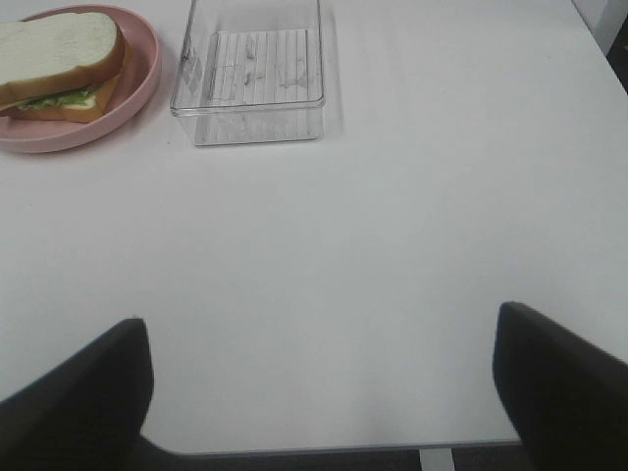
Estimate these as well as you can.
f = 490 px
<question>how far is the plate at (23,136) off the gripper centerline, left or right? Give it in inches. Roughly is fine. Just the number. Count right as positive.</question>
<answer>-10</answer>
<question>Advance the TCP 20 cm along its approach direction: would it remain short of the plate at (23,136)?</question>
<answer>yes</answer>
